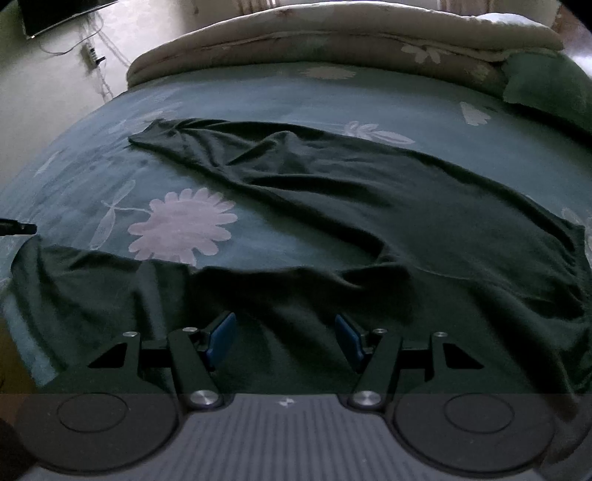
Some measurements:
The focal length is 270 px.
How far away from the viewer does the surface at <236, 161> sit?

About 38.2 cm.

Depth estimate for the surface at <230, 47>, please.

It's roughly 82.2 cm from the lens.

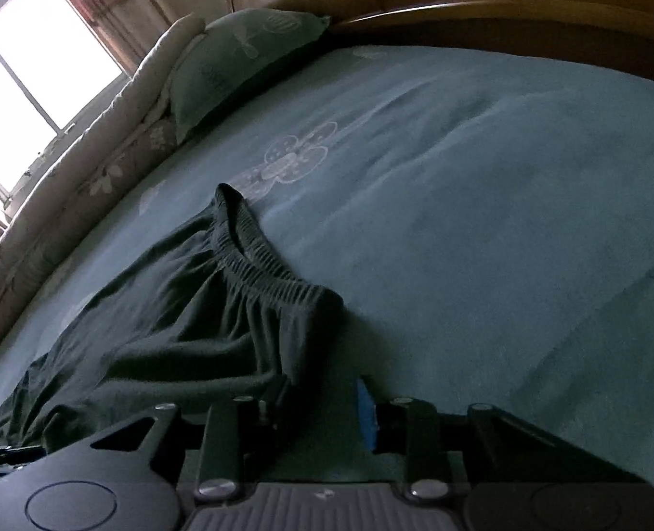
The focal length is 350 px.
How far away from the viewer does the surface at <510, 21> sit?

About 30.6 cm.

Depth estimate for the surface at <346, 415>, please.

It's roughly 15.4 cm from the lens.

